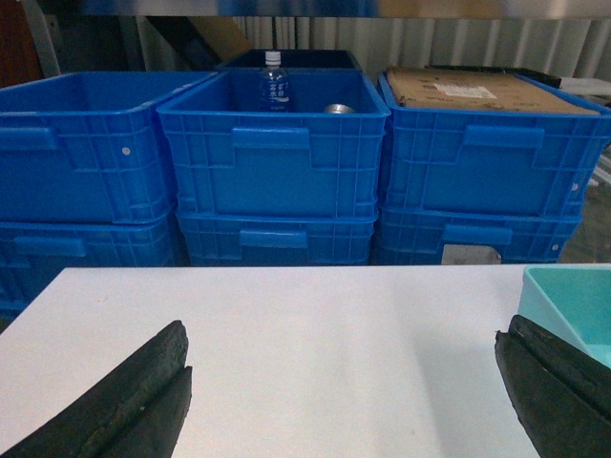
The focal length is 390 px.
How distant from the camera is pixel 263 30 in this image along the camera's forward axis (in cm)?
175.0

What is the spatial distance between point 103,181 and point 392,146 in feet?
1.356

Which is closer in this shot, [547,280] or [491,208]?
[547,280]

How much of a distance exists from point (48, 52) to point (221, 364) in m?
0.852

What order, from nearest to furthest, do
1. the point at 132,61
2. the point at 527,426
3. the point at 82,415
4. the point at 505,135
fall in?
the point at 82,415
the point at 527,426
the point at 505,135
the point at 132,61

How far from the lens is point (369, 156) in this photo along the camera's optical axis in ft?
1.785

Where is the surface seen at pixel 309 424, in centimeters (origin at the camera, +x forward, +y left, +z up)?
(35.3, 0.4, -17.0)

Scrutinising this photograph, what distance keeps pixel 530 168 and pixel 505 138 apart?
74mm

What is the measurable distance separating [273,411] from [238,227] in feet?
1.009

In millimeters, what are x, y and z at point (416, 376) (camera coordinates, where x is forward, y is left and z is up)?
(400, -106, -143)

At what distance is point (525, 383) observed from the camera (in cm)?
9.2

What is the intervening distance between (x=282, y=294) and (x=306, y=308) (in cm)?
4.4

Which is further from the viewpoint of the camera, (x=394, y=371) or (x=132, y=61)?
(x=132, y=61)

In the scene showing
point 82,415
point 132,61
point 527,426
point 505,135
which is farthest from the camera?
point 132,61

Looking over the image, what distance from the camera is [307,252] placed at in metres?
0.621

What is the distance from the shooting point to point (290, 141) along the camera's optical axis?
0.514 metres

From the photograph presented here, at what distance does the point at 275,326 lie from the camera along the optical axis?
1.527 ft

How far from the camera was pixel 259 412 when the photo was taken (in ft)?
1.194

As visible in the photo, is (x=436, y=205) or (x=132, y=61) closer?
(x=436, y=205)

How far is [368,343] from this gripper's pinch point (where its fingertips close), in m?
0.360

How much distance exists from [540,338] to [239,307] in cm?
43.9

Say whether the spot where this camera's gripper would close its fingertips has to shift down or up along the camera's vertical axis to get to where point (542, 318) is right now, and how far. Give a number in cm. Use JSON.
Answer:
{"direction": "down", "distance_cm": 5.1}

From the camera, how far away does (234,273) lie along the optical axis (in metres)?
0.560

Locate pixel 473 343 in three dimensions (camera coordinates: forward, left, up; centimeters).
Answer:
(44.3, -18.2, -12.0)

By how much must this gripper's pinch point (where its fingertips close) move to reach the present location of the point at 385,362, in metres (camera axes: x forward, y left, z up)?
(0.317, -0.068, -0.111)

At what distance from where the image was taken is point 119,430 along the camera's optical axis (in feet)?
0.232

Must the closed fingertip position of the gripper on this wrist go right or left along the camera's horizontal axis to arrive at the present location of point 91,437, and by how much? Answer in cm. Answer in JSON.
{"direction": "left", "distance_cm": 4.5}
